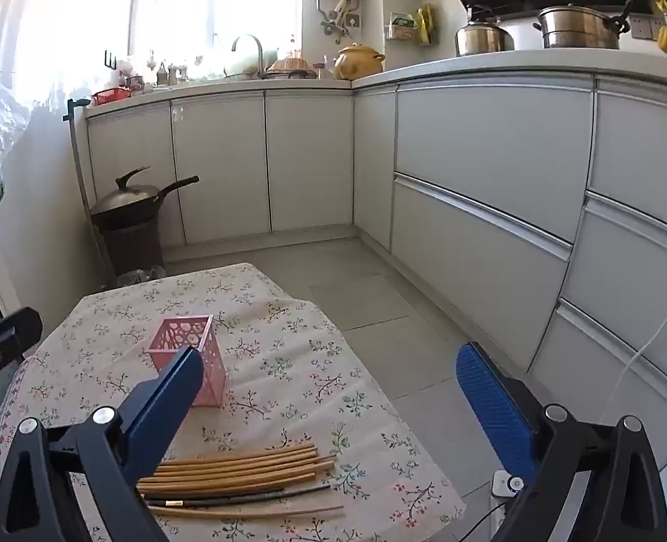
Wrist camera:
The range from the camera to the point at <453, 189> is 802 mm.
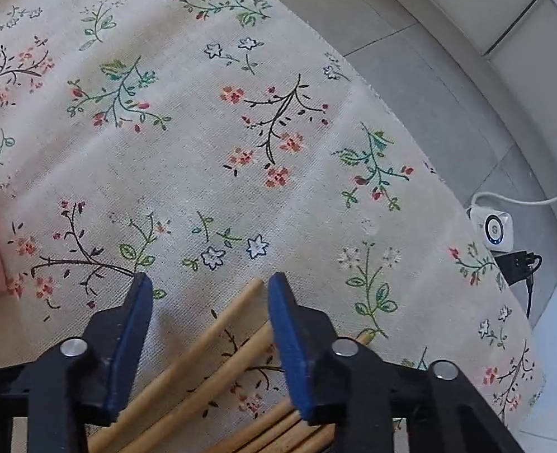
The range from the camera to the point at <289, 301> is 107 mm.
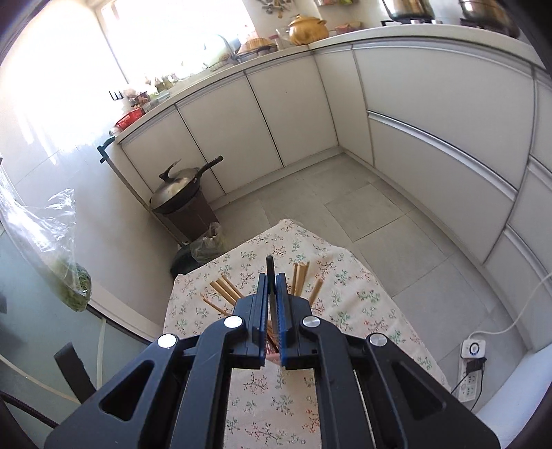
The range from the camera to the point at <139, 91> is 1157 mm.
